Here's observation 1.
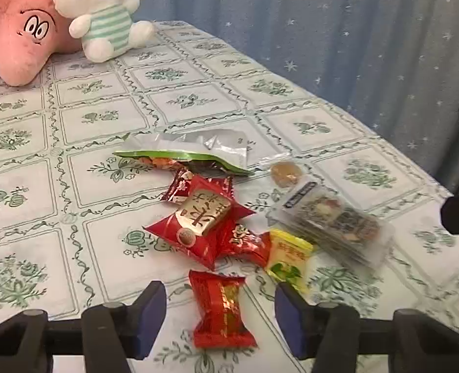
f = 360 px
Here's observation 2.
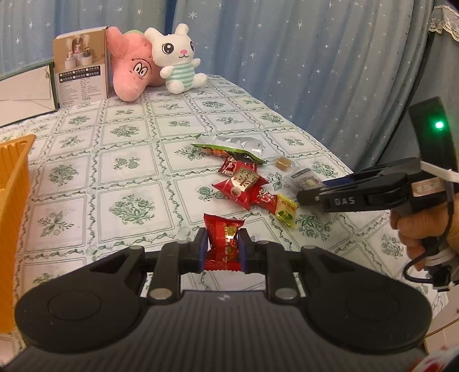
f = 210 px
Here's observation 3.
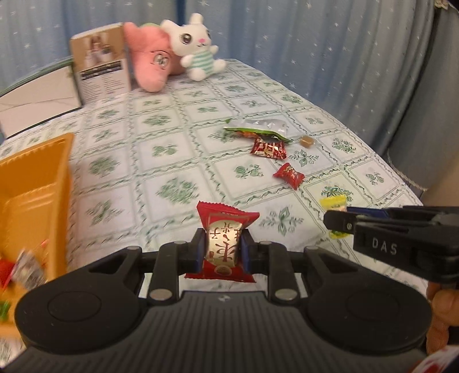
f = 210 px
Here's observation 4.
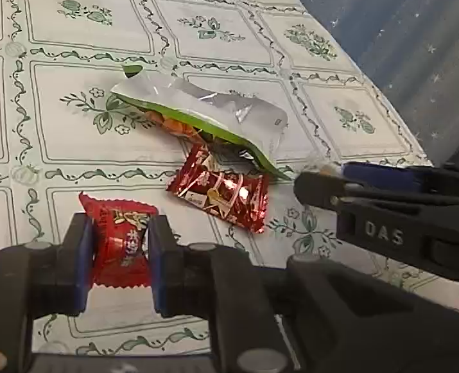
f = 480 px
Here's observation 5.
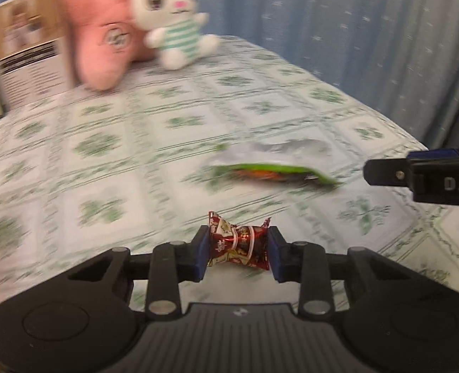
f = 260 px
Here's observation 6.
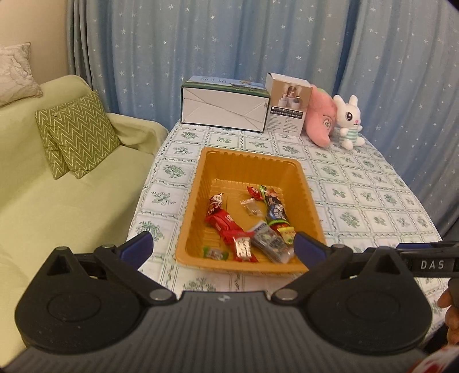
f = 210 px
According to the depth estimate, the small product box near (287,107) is 64.4 centimeters from the camera.
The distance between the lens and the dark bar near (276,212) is 39.7 centimeters.
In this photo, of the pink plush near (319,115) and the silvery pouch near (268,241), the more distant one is the pink plush.
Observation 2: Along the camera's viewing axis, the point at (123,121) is 36.3 centimeters out.
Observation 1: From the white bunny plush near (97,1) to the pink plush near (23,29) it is 11.0 centimeters.
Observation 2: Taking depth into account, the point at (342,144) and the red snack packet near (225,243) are 112.3 centimeters apart.
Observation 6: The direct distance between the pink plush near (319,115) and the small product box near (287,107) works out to 12.8 centimeters.
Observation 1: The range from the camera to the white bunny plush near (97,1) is 42.9 centimeters.
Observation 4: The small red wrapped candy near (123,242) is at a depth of 13.5 centimeters.
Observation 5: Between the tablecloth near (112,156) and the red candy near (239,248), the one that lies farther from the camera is the tablecloth.
